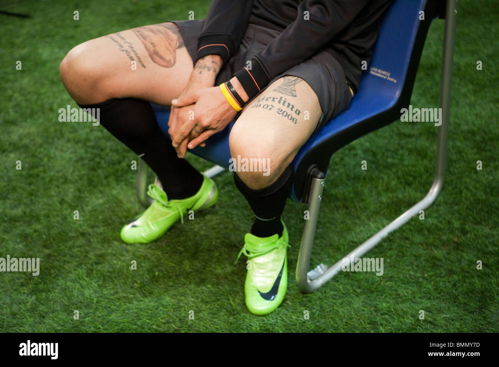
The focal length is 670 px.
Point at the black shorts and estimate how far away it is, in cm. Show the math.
Pixel: (307, 71)
Edge pixels: (174, 21), (351, 95)
Span in pixels = sqrt((351 - 174)^2 + (95 - 21)^2) = 192 px
Real span: about 42.9 cm
Depth = focal length * real span / span in pixels = 670 * 42.9 / 192 = 149.7 cm
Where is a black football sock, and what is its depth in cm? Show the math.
Pixel: (149, 144)
Edge pixels: (108, 100), (195, 193)
Span in pixels = sqrt((195 - 108)^2 + (193 - 100)^2) = 127 px
Real span: about 30.3 cm
Depth = focal length * real span / span in pixels = 670 * 30.3 / 127 = 159.9 cm
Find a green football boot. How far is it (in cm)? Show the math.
Pixel: (265, 271)
Edge pixels: (262, 314), (281, 219)
Span in pixels = sqrt((281 - 262)^2 + (314 - 219)^2) = 97 px
Real span: about 23.0 cm
Depth = focal length * real span / span in pixels = 670 * 23.0 / 97 = 158.9 cm
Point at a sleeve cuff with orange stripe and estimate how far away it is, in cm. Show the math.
Pixel: (252, 78)
Edge pixels: (252, 58), (253, 96)
Span in pixels = sqrt((253 - 252)^2 + (96 - 58)^2) = 38 px
Real span: about 8.4 cm
Depth = focal length * real span / span in pixels = 670 * 8.4 / 38 = 148.1 cm
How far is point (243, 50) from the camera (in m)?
1.59
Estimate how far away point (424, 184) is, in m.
1.94
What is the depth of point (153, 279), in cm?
167.6
